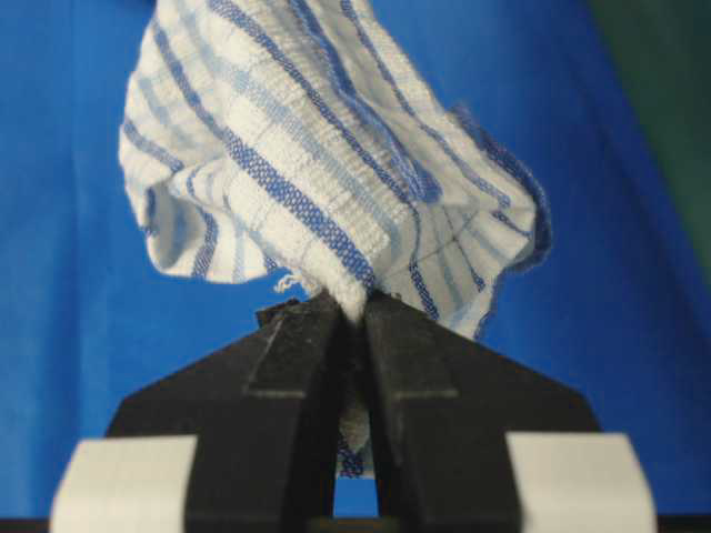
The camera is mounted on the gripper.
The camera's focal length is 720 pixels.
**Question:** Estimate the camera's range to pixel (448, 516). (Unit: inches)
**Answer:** Looks like 3.1 in.

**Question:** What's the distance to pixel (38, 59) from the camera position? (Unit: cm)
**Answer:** Approximately 56.3 cm.

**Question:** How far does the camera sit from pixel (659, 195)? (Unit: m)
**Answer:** 0.521 m, roughly.

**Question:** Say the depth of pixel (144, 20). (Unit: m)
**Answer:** It's roughly 0.585 m from the lens.

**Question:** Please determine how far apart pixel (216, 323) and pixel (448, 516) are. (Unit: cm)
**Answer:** It's about 40.0 cm.

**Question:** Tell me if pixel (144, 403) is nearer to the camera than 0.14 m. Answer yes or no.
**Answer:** Yes.

